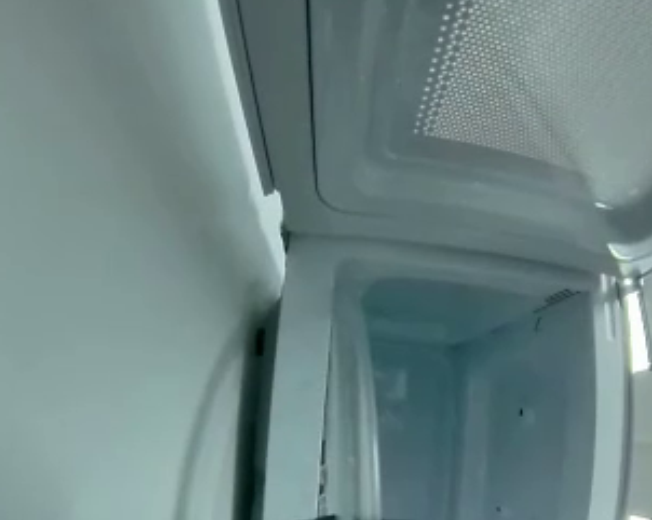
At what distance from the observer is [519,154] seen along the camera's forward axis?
13.3 cm

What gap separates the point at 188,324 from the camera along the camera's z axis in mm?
118

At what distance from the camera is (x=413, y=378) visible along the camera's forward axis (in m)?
0.397

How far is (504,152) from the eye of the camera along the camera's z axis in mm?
134

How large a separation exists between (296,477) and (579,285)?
216mm

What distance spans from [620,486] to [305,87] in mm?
281

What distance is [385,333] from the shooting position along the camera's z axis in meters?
0.399

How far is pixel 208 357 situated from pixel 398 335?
30.7 centimetres

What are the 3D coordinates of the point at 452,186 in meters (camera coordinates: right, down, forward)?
(0.058, -0.036, 0.151)

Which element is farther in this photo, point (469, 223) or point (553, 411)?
point (553, 411)

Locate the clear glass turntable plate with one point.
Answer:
[355, 493]

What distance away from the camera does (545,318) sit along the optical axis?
0.754 ft

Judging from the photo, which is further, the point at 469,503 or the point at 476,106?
the point at 469,503

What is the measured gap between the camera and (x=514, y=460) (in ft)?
0.806

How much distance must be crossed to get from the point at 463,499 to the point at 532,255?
0.323 meters

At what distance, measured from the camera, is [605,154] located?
0.396 feet

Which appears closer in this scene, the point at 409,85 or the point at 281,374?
the point at 409,85

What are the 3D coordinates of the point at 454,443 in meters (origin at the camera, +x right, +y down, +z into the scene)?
(0.165, 0.229, 0.349)
